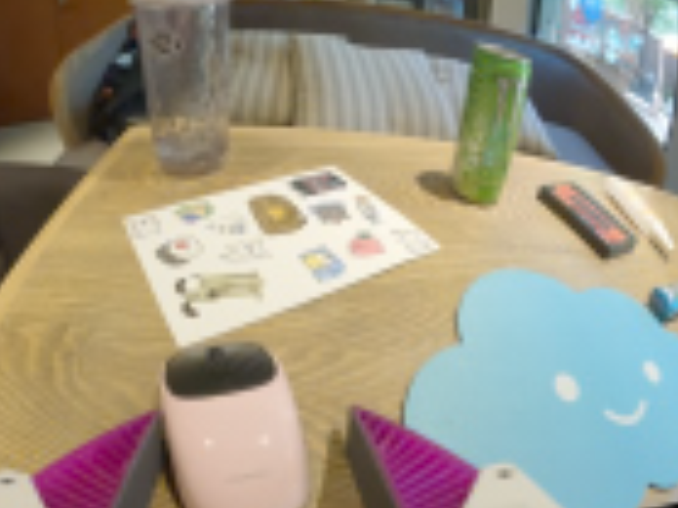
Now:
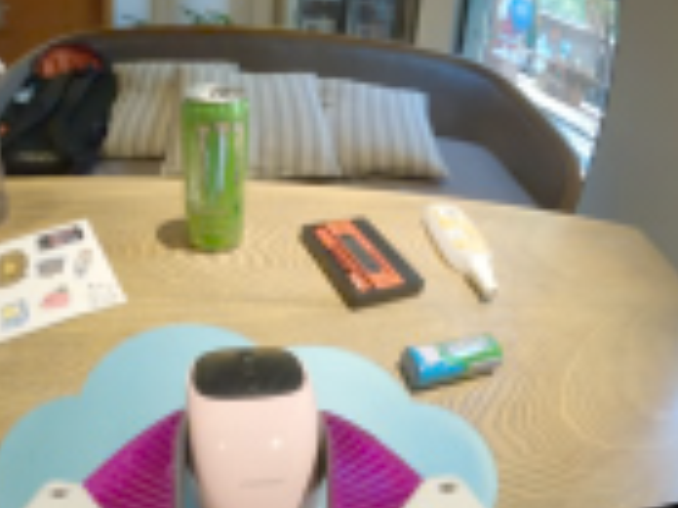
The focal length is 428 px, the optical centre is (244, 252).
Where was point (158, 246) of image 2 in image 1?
[430, 197]
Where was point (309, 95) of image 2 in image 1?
[424, 70]
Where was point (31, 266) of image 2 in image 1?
[304, 211]
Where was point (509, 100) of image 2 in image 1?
[596, 88]
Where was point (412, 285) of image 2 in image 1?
[630, 242]
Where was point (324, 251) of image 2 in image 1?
[567, 209]
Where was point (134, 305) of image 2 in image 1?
[449, 252]
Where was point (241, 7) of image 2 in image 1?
out of view
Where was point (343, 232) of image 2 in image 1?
[570, 194]
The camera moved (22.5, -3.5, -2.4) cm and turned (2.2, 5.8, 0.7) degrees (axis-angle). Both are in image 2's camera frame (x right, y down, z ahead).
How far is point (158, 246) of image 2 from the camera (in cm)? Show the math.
Same point in image 1: (430, 197)
Lens distortion: too large to triangulate
Depth ≈ 42.2 cm
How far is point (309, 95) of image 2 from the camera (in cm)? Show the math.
Same point in image 1: (424, 70)
Lens distortion: too large to triangulate
Depth ≈ 121.4 cm
